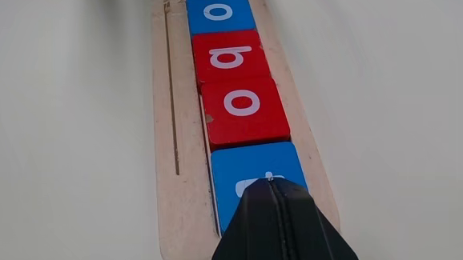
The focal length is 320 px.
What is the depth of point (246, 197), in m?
0.079
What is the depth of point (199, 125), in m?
0.134
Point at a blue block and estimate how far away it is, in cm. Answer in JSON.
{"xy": [223, 11], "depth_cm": 16.2}
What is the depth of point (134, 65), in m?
0.154
